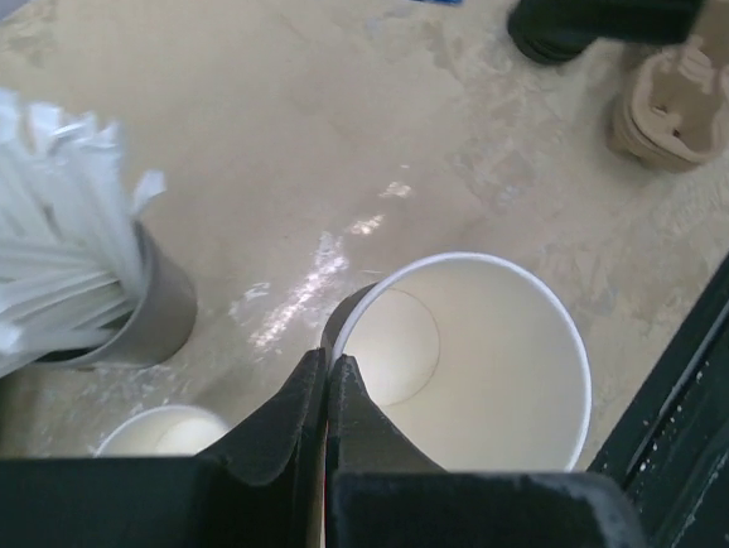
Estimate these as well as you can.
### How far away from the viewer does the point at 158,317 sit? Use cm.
The point at 158,317 sits about 32.8 centimetres away.

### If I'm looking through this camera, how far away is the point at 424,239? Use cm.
About 48.6 centimetres.

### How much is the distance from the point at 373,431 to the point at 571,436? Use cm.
Somewhere around 10.2 centimetres.

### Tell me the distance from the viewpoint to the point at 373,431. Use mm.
It's about 85 millimetres away.

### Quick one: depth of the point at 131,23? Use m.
About 0.483 metres from the camera.

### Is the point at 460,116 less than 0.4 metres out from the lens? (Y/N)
N.

